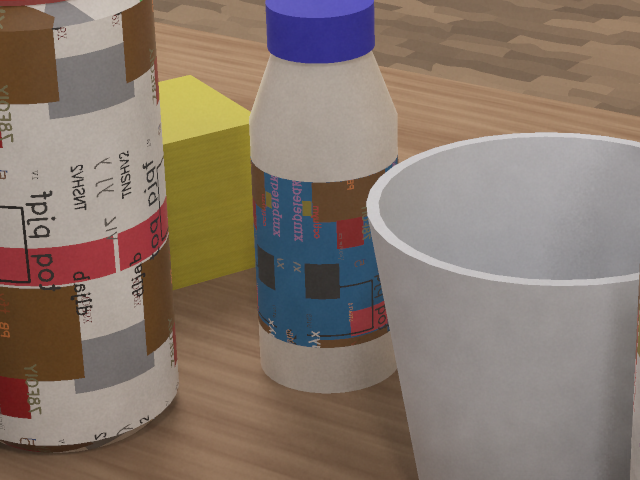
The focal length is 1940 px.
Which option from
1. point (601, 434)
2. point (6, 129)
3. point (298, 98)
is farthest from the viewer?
point (298, 98)

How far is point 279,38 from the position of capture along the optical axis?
52.9 cm

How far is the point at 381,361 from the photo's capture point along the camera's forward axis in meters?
0.566

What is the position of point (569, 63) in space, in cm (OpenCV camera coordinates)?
(43.9, -31.1, 341.8)

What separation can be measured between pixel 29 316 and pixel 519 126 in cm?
28.6

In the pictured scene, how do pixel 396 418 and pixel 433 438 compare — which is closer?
pixel 433 438

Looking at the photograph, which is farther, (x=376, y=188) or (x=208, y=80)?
(x=208, y=80)

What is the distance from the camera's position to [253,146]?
0.546 metres

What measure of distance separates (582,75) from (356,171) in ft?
9.429

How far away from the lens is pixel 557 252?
1.697 feet

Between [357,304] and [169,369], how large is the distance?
2.22 inches

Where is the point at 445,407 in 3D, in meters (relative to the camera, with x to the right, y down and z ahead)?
(0.030, 0.040, 0.464)

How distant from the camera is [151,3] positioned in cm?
50.7

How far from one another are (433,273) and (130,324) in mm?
113

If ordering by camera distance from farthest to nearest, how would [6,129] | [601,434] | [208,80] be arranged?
[208,80]
[6,129]
[601,434]

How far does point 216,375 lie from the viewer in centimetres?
57.5

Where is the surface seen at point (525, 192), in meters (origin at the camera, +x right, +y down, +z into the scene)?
(0.054, -0.013, 0.513)

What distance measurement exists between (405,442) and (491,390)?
9.0 centimetres

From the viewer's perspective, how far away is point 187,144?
610 mm

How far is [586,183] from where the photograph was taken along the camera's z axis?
51.0 centimetres

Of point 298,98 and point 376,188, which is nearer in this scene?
point 376,188

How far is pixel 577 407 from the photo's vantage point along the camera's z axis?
45.0cm

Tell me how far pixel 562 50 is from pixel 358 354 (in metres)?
2.975
